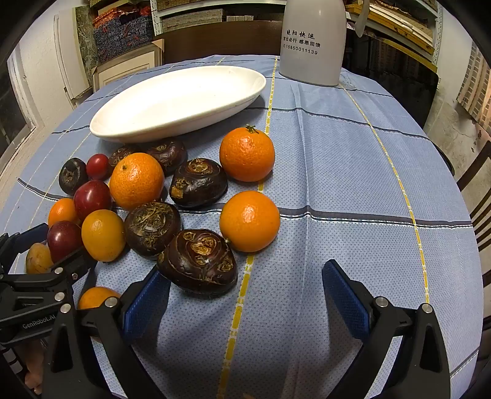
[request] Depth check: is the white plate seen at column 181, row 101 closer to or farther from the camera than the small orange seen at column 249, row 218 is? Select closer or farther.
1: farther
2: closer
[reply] 1
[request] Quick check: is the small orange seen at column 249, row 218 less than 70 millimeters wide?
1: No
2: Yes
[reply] 2
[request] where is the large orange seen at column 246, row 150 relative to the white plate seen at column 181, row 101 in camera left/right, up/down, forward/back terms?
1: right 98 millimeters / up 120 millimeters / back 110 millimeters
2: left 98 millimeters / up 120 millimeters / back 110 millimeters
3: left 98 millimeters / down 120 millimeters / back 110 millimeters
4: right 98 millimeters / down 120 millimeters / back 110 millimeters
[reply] 4
